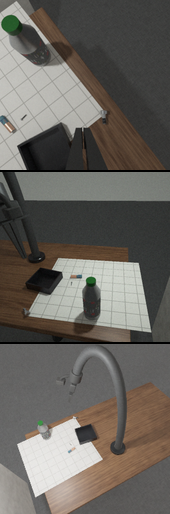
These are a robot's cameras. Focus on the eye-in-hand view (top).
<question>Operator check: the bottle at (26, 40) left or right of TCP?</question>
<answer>left</answer>
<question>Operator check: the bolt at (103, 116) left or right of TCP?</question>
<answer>right</answer>
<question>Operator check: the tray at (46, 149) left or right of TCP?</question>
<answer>left</answer>
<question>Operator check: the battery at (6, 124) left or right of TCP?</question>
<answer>left</answer>
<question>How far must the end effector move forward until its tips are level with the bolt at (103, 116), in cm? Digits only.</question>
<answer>19.0</answer>
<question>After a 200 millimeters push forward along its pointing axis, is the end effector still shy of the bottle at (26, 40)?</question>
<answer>no</answer>
